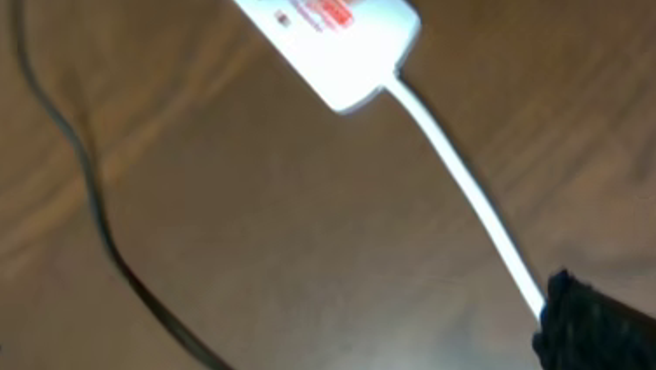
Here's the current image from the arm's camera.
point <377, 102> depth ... 31.8 centimetres
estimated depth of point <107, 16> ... 34.1 centimetres
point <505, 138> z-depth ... 30.9 centimetres
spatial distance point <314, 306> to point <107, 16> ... 22.1 centimetres
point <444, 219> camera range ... 31.5 centimetres
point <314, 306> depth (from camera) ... 32.7 centimetres
